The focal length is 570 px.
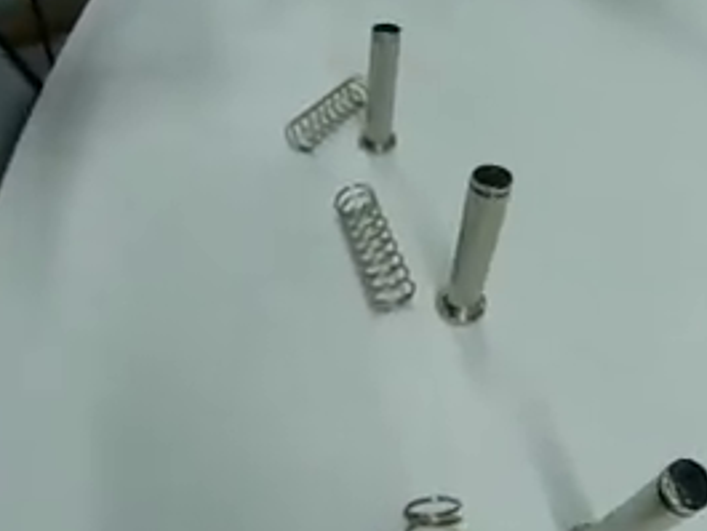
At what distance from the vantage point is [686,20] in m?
0.433

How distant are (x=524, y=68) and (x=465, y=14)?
3.30 inches

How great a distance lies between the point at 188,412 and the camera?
161mm

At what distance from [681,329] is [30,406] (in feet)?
0.759

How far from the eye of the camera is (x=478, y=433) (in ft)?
0.512

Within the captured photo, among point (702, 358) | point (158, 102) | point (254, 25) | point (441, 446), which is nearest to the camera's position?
point (441, 446)

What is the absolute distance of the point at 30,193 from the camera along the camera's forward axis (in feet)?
0.781

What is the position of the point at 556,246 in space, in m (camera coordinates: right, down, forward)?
(0.078, -0.009, 0.210)

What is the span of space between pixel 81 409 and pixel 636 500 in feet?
0.524

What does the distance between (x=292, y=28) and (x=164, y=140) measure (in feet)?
0.445

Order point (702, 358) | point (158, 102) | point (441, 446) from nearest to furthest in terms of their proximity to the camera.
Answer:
point (441, 446)
point (702, 358)
point (158, 102)

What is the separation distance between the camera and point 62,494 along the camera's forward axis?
0.142 meters

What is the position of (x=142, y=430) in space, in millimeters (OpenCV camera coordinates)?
(-65, 47, 157)

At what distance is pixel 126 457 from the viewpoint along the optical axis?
5.94 inches

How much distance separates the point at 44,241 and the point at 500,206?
182 mm

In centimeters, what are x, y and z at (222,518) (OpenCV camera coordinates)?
(-3.7, 6.6, 13.9)

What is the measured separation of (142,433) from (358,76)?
8.50 inches

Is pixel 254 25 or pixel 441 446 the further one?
pixel 254 25

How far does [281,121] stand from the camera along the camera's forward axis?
0.874ft

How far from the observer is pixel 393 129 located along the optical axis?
10.30 inches

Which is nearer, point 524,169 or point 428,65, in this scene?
point 524,169

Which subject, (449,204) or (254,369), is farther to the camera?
(449,204)

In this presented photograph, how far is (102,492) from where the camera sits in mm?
143
